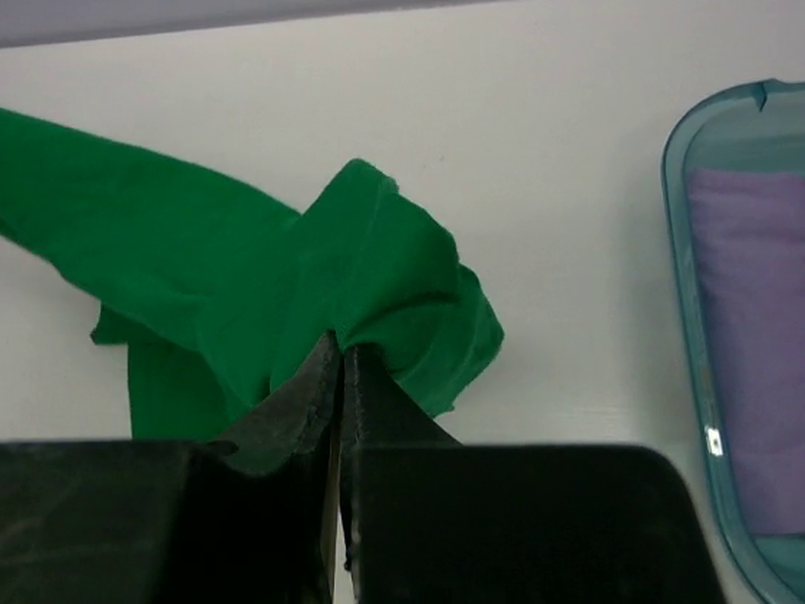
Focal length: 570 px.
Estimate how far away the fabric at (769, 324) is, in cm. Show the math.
True size ≈ 25.0 cm
Edges: (749, 173), (797, 533)
Apparent size = √((797 − 749)² + (533 − 173)²) = 363 px
Depth = focal length × true size ÷ apparent size = 570 × 25.0 ÷ 363 = 39.3 cm
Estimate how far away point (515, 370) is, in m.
0.454
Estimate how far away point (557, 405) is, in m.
0.437
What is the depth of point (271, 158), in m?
0.593
